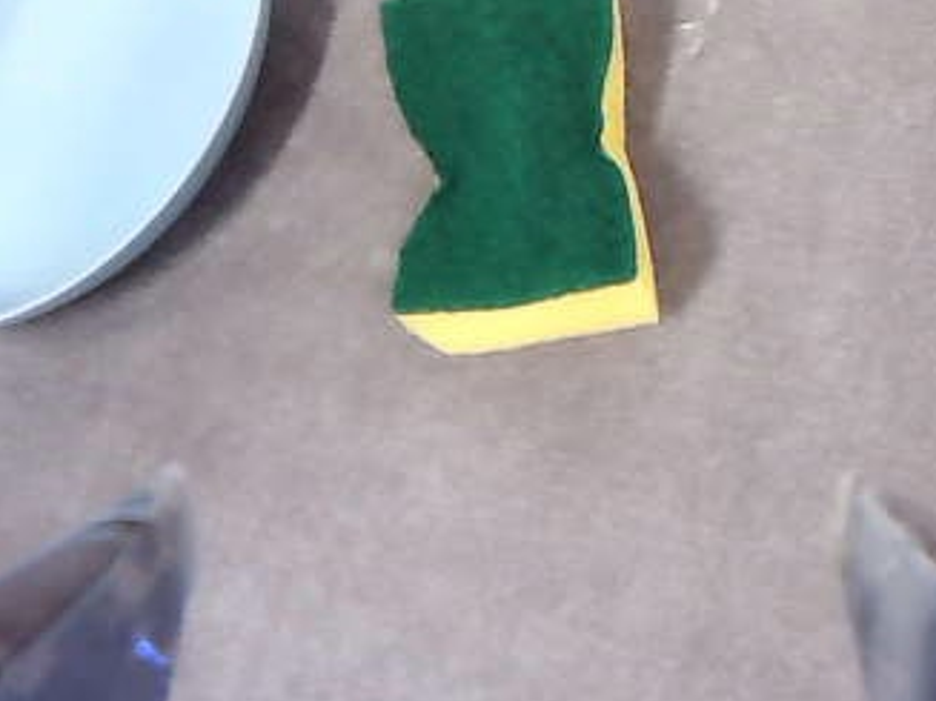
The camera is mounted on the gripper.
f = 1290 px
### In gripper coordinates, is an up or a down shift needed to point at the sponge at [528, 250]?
down

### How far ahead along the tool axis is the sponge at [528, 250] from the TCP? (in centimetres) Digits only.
18.9

